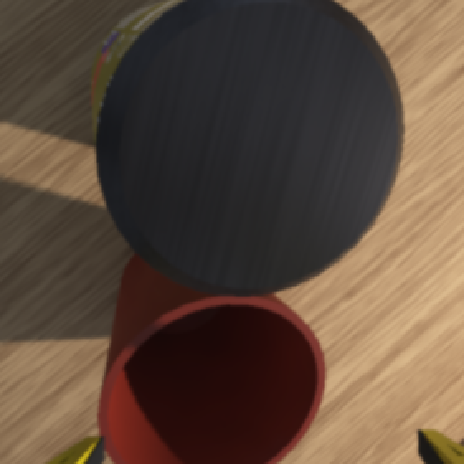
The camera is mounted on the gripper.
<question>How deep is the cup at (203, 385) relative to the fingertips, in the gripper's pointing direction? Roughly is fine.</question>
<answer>7 cm</answer>
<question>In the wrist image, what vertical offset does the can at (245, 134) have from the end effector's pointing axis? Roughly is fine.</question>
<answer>up by 8 cm</answer>
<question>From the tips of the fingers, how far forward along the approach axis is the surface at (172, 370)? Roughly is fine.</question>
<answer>8 cm</answer>
